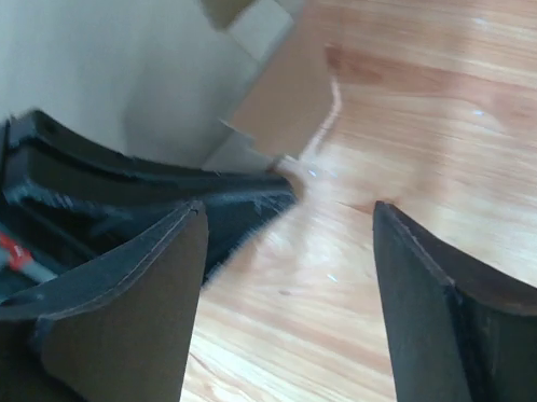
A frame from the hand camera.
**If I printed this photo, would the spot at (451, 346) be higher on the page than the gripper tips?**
no

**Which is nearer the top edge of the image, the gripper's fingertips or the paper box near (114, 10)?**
the paper box near (114, 10)

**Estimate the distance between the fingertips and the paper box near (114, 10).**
175 millimetres

